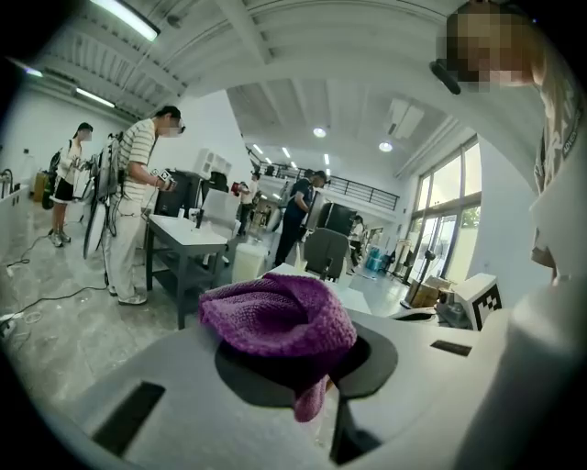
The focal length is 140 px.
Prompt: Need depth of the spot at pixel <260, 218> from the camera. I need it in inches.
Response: About 206.9 inches.

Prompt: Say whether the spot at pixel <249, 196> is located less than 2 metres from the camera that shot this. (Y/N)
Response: N

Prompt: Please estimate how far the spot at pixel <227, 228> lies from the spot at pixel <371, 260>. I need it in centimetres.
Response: It's about 504.4 centimetres.

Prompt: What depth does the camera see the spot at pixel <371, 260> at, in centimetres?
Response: It's 495.7 centimetres away.

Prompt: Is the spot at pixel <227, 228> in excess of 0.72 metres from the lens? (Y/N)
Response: Y

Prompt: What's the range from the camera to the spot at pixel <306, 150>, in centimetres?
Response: I'd estimate 577.3 centimetres.

